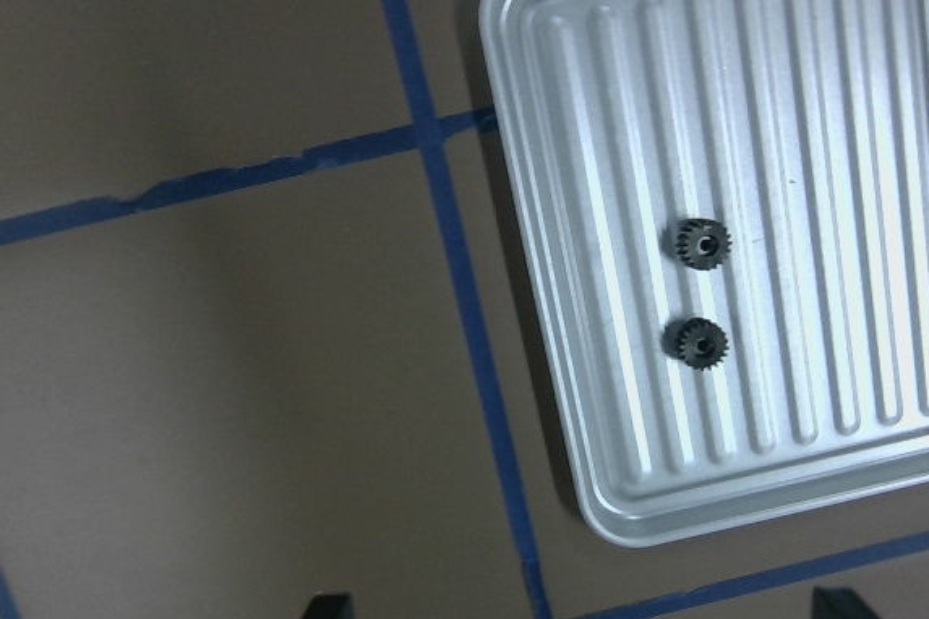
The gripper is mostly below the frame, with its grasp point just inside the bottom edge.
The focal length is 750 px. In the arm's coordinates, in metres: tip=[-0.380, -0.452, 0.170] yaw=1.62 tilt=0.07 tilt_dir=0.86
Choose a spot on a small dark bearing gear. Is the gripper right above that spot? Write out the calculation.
Small dark bearing gear: at (704, 240)
Going straight down, the gripper lands at: (527, 400)
Gap right in the picture ≈ 0.078 m
Gap up in the picture ≈ 0.069 m
Picture right, in the arm's axes = (cos(yaw), sin(yaw)) = (cos(1.62), sin(1.62)) = (-0.049, 0.999)
Picture up, in the arm's axes = (-sin(yaw), cos(yaw)) = (-0.999, -0.049)
Move = gap right × picture right + gap up × picture up = 0.078 × (-0.049, 0.999) + 0.069 × (-0.999, -0.049) = (-0.073, 0.075) m
New position = tip + move = (-0.380, -0.452) + (-0.073, 0.075) = (-0.453, -0.377) m
Length of the move = √((-0.073)² + 0.075²) = 0.105 m
Lined up (within 0.02 m)? 0.105 ≥ 0.02, so no
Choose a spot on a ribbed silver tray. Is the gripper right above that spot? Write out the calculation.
Ribbed silver tray: at (790, 94)
Going straight down, the gripper lands at: (527, 400)
Gap right in the picture ≈ 0.113 m
Gap up in the picture ≈ 0.130 m
Picture right, in the arm's axes = (cos(yaw), sin(yaw)) = (cos(1.62), sin(1.62)) = (-0.049, 0.999)
Picture up, in the arm's axes = (-sin(yaw), cos(yaw)) = (-0.999, -0.049)
Move = gap right × picture right + gap up × picture up = 0.113 × (-0.049, 0.999) + 0.130 × (-0.999, -0.049) = (-0.135, 0.107) m
New position = tip + move = (-0.380, -0.452) + (-0.135, 0.107) = (-0.515, -0.345) m
Length of the move = √((-0.135)² + 0.107²) = 0.172 m
Lined up (within 0.02 m)? 0.172 ≥ 0.02, so no
